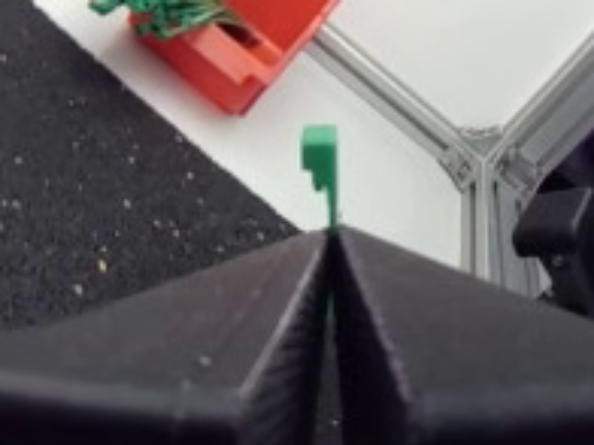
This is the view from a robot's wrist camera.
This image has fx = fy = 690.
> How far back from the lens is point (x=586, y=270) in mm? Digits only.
187
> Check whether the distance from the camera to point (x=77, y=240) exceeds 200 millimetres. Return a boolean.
true
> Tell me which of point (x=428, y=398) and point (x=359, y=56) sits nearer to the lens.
point (x=428, y=398)
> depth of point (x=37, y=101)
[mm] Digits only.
419
